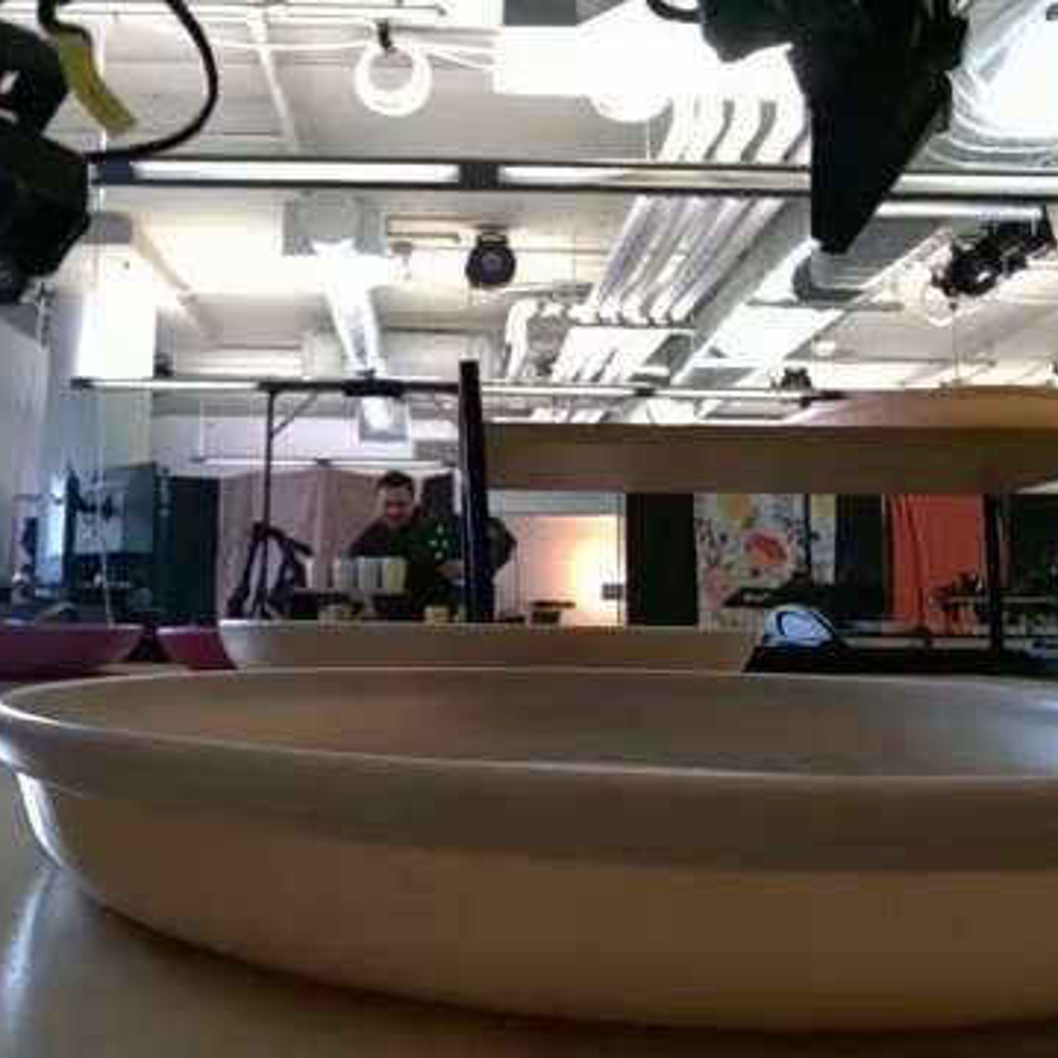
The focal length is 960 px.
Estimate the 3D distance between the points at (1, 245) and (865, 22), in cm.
36.4
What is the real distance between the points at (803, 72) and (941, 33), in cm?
7.2
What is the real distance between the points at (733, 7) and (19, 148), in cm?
31.5
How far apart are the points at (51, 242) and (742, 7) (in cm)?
32.1
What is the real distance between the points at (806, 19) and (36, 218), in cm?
35.9
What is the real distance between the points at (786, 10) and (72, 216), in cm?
29.7
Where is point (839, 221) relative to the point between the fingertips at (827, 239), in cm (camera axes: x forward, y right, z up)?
-1.8, -0.2, 0.2
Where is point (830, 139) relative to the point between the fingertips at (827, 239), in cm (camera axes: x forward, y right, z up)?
-2.6, -0.9, 3.5
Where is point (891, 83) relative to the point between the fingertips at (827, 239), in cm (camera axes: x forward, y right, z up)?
-4.7, 0.8, 5.0
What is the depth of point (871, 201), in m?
0.443
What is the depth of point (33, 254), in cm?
40.7
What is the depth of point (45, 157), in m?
0.379
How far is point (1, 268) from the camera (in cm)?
42.0
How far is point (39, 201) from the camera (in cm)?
38.2
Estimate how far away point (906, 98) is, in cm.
39.5
